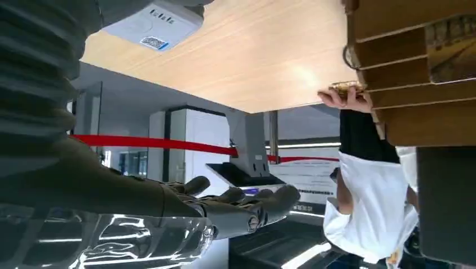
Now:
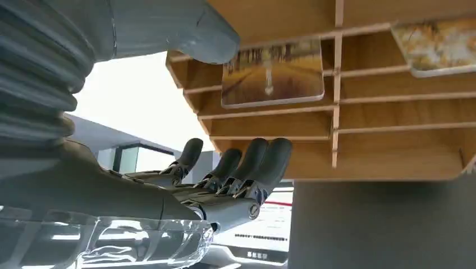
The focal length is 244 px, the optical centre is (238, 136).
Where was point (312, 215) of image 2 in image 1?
[448, 183]
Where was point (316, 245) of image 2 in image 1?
[453, 215]
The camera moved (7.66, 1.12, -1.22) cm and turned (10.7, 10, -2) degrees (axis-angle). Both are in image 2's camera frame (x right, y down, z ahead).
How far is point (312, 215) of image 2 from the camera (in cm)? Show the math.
Match in image 1: (448, 183)
Lens distortion: small
Corrected for the turn = (448, 183) rotated by (-10.7, -10, 2) degrees = (389, 230)
Parallax in x = 389 - 312 = 77 px
Pixels from centre = 389 - 238 = 151 px
Depth = (focal length * move right - pixels from centre * move ahead) / parallax = (244 * 7.66 - 151 * (-1.22)) / 77 = (1869.04 - (-184.22)) / 77 = 2053.26 / 77 = 26.7 cm
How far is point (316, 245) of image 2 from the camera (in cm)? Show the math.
Match in image 1: (453, 215)
Lens distortion: small
Corrected for the turn = (453, 215) rotated by (-10.7, -10, 2) degrees = (396, 262)
Parallax in x = 396 - 316 = 80 px
Pixels from centre = 396 - 238 = 158 px
Depth = (focal length * move right - pixels from centre * move ahead) / parallax = (244 * 7.66 - 158 * (-1.22)) / 80 = (1869.04 - (-192.76)) / 80 = 2061.8 / 80 = 25.8 cm
